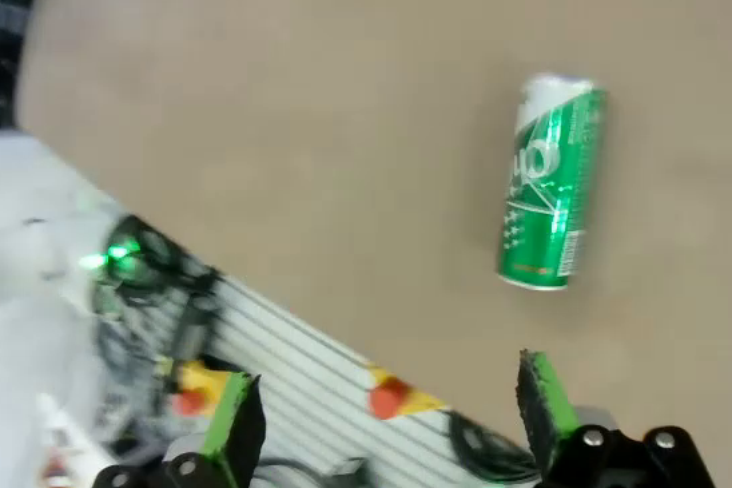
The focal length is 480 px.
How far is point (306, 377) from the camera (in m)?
0.621
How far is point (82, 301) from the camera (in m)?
0.654
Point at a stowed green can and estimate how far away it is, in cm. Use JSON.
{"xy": [561, 106], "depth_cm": 26.8}
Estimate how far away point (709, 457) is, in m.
0.307
